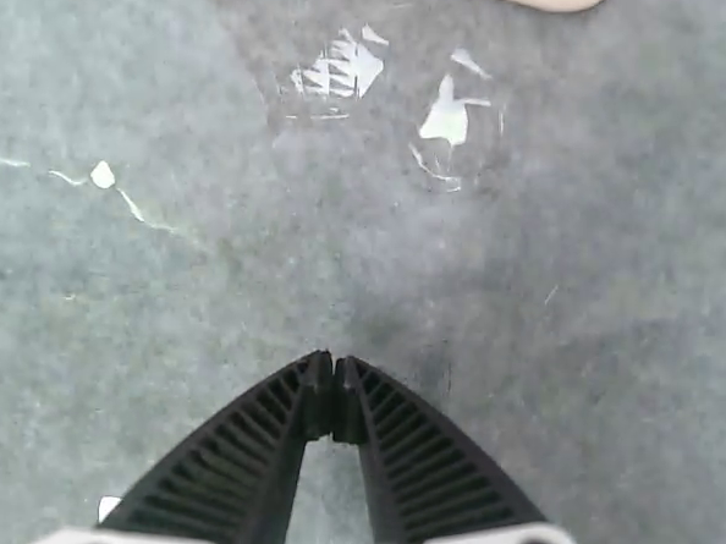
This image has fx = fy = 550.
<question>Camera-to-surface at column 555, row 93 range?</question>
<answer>6.0in.</answer>
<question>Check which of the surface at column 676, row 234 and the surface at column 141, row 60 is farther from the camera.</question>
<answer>The surface at column 141, row 60.</answer>
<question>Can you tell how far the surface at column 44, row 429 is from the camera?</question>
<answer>5.9in.</answer>
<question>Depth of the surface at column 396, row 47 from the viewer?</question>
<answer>6.3in.</answer>
